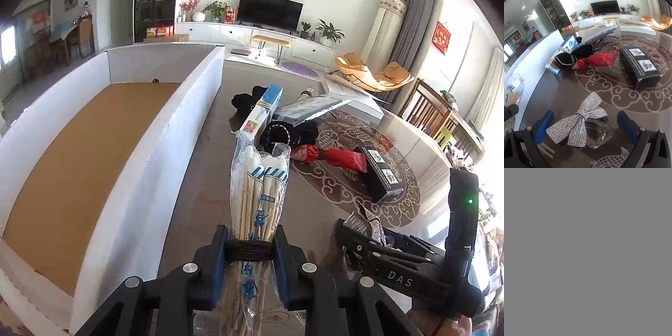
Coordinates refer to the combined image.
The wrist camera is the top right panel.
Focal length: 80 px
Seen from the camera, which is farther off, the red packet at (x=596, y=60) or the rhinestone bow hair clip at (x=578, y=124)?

The red packet

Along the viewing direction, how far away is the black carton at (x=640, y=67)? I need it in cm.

11.7 cm

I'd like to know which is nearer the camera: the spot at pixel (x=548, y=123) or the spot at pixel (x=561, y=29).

The spot at pixel (x=548, y=123)

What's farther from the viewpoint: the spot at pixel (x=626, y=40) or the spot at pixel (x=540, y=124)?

The spot at pixel (x=626, y=40)

